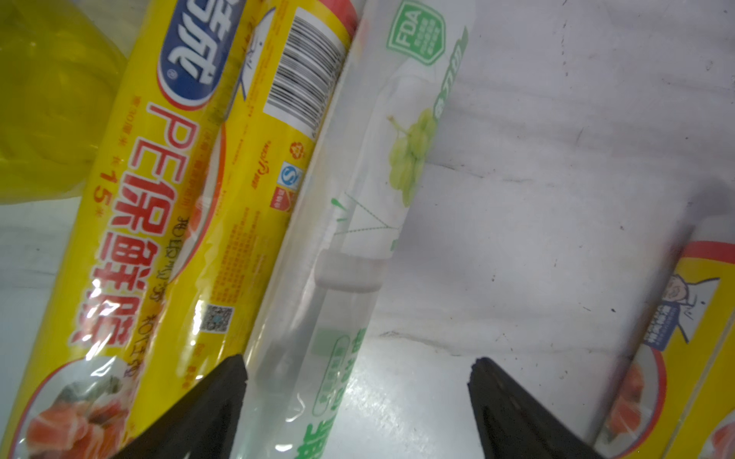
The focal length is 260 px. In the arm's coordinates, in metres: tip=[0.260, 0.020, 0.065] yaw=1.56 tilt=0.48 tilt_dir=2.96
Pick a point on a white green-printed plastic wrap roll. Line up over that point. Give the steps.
White green-printed plastic wrap roll: at (349, 238)
Going straight down, the gripper lands at: (360, 356)
Gap right in the picture ≈ -0.004 m
Gap up in the picture ≈ 0.046 m
Picture right, in the arm's axes = (cos(yaw), sin(yaw)) = (cos(1.56), sin(1.56)) = (0.011, 1.000)
Picture up, in the arm's axes = (-sin(yaw), cos(yaw)) = (-1.000, 0.011)
Move = gap right × picture right + gap up × picture up = -0.004 × (0.011, 1.000) + 0.046 × (-1.000, 0.011) = (-0.046, -0.003) m
Target = tip + move = (0.260, 0.020) + (-0.046, -0.003) = (0.214, 0.017) m
Length of the move = √((-0.046)² + (-0.003)²) = 0.046 m
Lined up before the move (within 0.02 m)? 0.046 ≥ 0.02, so no
